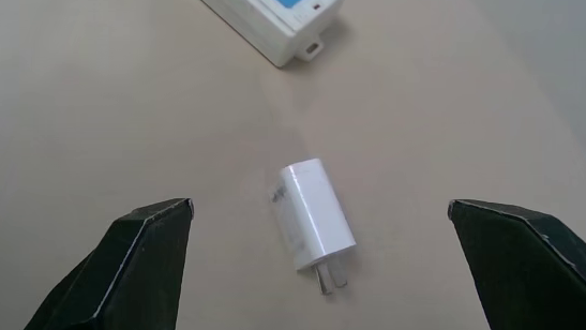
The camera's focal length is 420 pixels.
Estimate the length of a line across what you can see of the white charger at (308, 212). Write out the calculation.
Real size ≈ 6.9 cm
Endpoints: (291, 164), (337, 288)
Size in the image = sqrt((337 - 291)^2 + (288 - 164)^2) = 132 px
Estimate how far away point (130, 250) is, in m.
0.068
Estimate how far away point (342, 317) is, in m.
0.212
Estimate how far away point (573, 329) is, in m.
0.063
